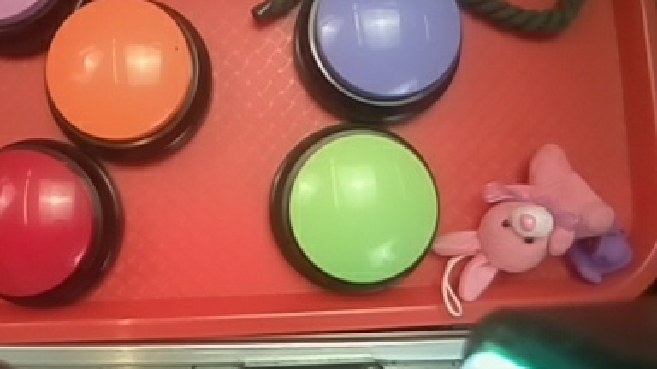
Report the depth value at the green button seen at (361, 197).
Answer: Close to 10.6 inches.
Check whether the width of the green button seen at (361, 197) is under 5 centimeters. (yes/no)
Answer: no
